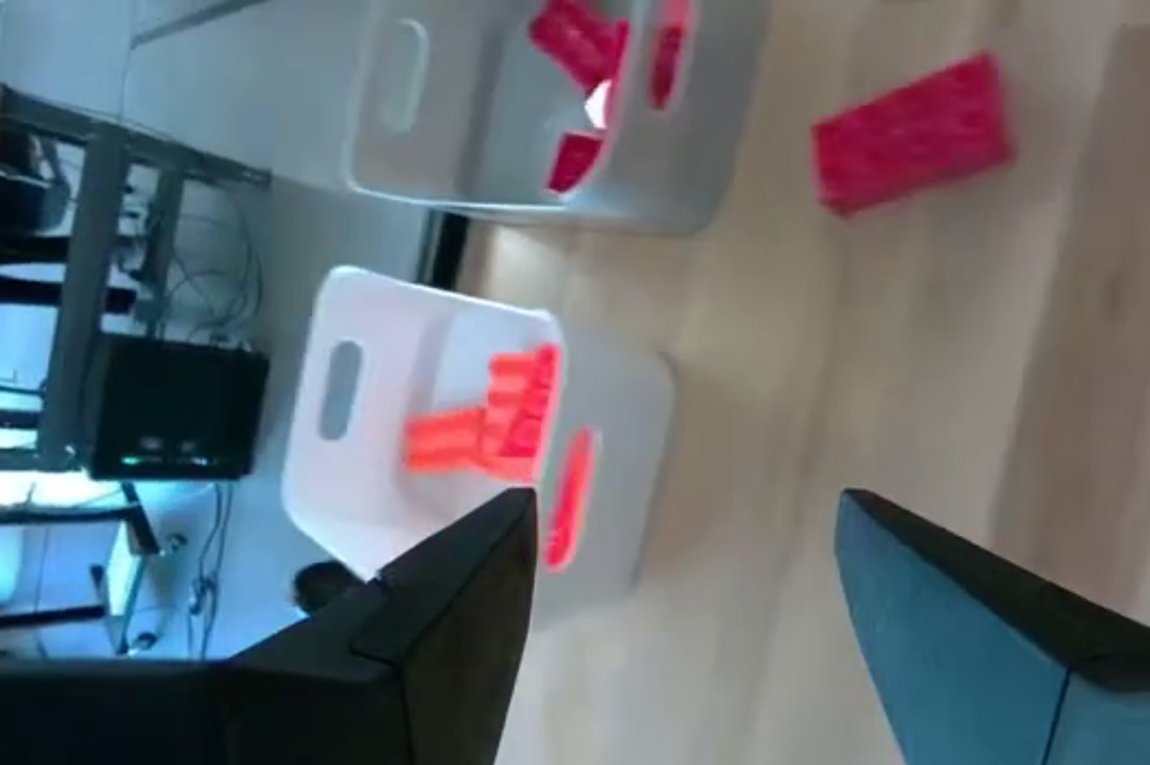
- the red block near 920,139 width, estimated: 1.3 inches
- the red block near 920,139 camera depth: 9.3 inches
